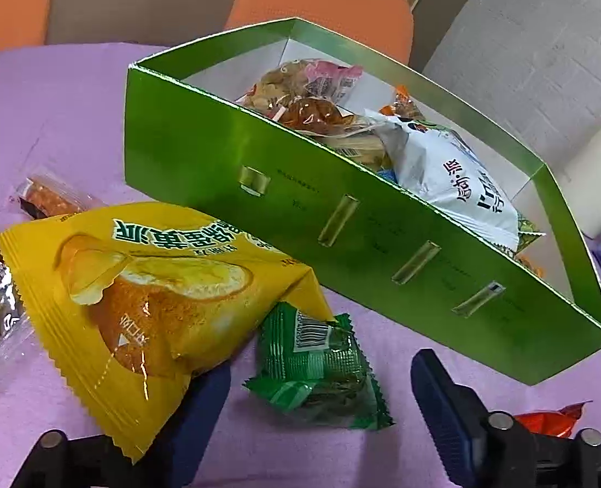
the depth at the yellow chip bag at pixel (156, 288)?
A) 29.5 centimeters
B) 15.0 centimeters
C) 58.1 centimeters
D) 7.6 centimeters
D) 7.6 centimeters
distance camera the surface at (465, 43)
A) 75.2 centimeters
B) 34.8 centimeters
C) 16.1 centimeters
A) 75.2 centimeters
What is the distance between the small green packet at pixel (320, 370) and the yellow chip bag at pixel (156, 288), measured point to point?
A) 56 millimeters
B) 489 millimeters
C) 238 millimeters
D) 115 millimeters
A) 56 millimeters
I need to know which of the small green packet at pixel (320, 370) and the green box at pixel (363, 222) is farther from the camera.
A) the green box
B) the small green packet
A) the green box
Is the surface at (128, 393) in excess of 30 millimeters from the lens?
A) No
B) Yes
B) Yes
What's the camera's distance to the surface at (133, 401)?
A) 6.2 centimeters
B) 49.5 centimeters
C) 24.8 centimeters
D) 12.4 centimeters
A) 6.2 centimeters
